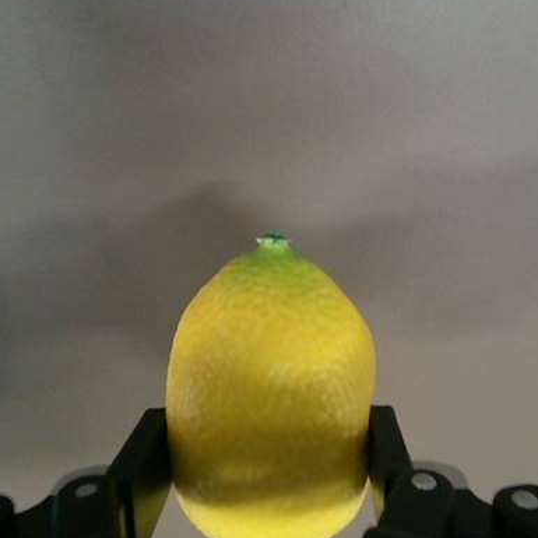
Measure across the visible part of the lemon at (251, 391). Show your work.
Actual size ≈ 5.8 cm
Opposite edges: (166, 384), (371, 402)
Size in pixels = √((371 − 166)² + (402 − 384)²) = 206 px
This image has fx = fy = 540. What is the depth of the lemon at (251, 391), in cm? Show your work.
Depth = focal length × actual size ÷ size in pixels = 540 × 5.8 ÷ 206 = 15.2 cm
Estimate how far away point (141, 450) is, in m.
0.131
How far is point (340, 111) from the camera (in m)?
0.209
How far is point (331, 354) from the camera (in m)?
0.146
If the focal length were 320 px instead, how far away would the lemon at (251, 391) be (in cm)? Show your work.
Depth = focal length × actual size ÷ size in pixels = 320 × 5.8 ÷ 206 = 9.0 cm
